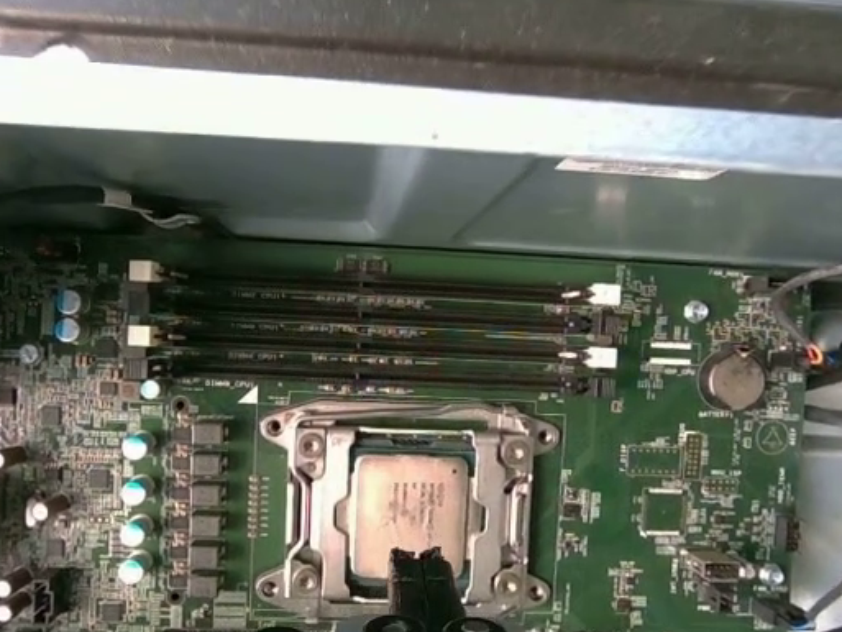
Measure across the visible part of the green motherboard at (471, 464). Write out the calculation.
True span ≈ 28.4 cm
Opposite edges: (4, 487), (797, 449)
Span in pixels = √((797 − 4)² + (487 − 449)²) = 794 px
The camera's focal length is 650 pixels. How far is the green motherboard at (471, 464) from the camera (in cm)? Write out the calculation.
Depth = focal length × true span ÷ span in pixels = 650 × 28.4 ÷ 794 = 23.2 cm
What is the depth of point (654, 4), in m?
0.07
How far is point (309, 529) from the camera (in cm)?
22.3
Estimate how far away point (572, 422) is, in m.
0.23
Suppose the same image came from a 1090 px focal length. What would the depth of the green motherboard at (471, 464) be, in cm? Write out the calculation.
Depth = focal length × true span ÷ span in pixels = 1090 × 28.4 ÷ 794 = 39.0 cm
